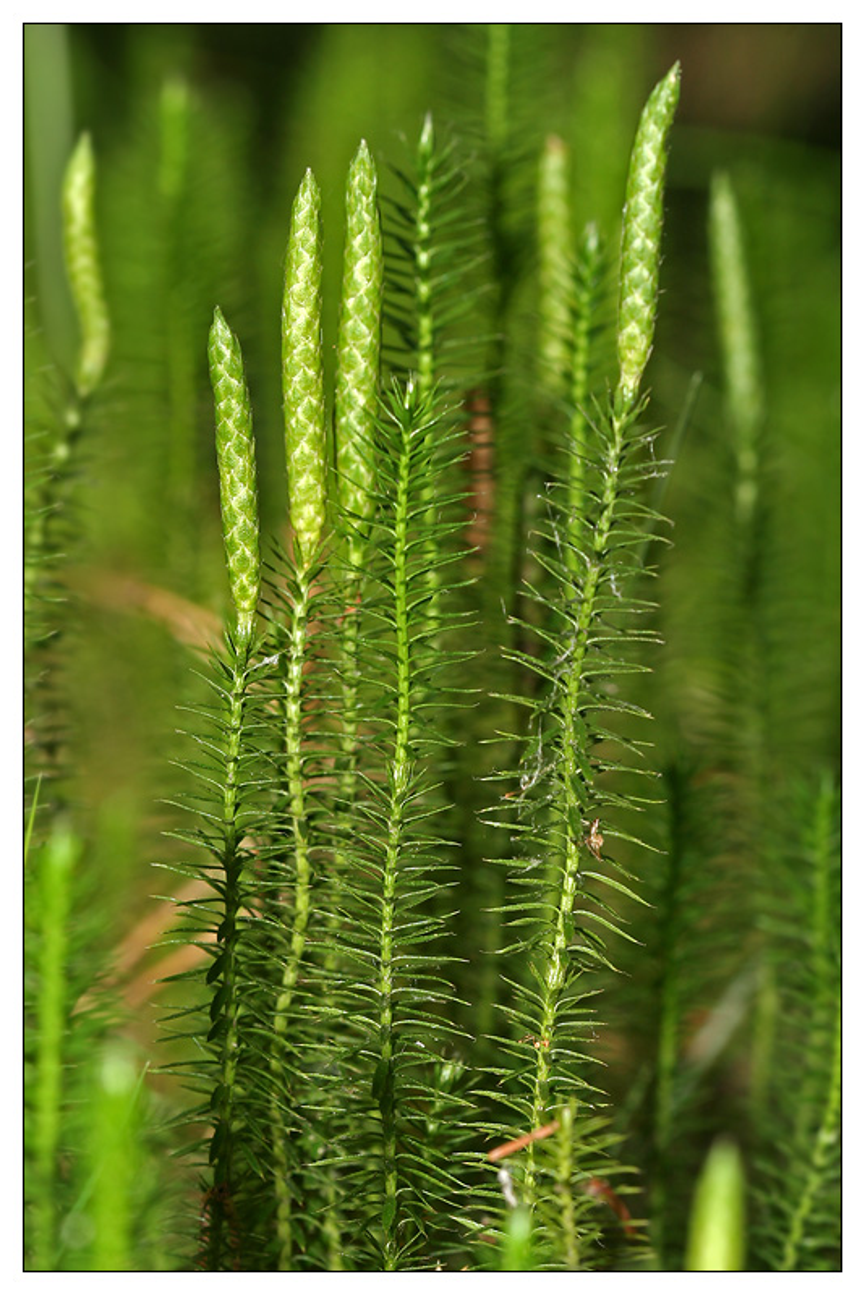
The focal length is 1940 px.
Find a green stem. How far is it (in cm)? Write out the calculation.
Pixel: (396, 858)
Edges: (389, 1266), (409, 418)
Apparent size = sqrt((409 - 389)**2 + (1266 - 418)**2) = 848 px
Physical size ~ 10.7 cm
Depth = focal length * physical size / apparent size = 1940 * 10.7 / 848 = 24.5 cm
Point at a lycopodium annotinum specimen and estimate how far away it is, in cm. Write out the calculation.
Pixel: (587, 674)
Edges: (530, 1200), (676, 67)
Apparent size = sqrt((676 - 530)**2 + (1200 - 67)**2) = 1142 px
Physical size ~ 14.6 cm
Depth = focal length * physical size / apparent size = 1940 * 14.6 / 1142 = 24.8 cm
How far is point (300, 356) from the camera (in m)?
0.24
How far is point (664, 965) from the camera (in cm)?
31.3
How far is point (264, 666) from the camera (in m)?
0.25
